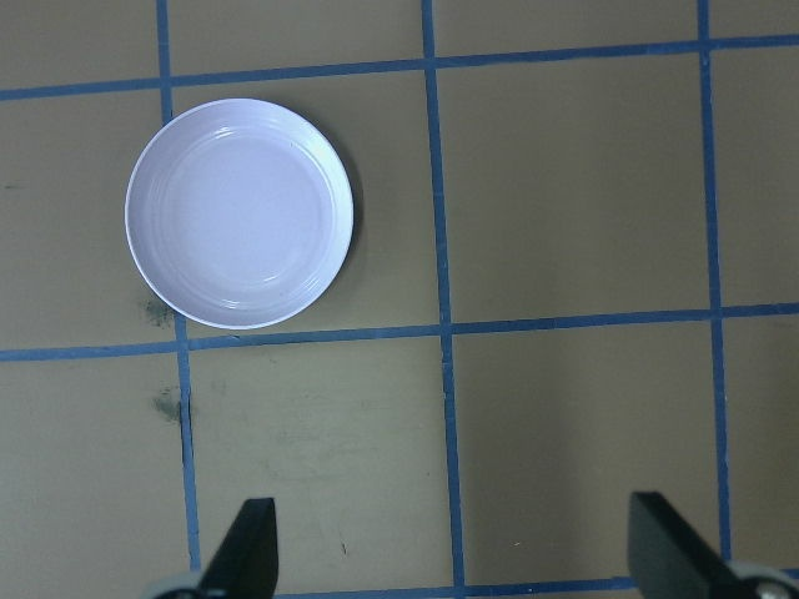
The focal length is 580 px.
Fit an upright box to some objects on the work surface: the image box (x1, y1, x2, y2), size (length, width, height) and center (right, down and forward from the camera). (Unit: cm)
1. white plate: [125, 99, 353, 329], [19.4, 19.3, 2.0], [-14.0, -7.5, 51.5] cm

